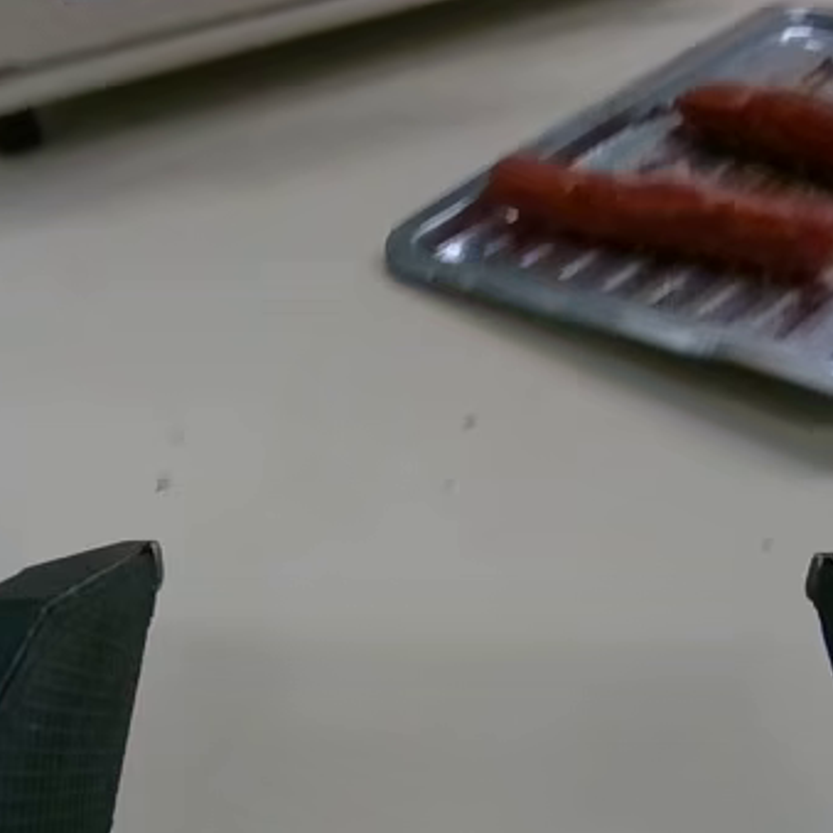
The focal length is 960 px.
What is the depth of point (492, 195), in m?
0.258
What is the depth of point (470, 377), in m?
0.204
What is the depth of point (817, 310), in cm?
20.8
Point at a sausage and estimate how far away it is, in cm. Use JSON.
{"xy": [789, 237], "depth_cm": 21.7}
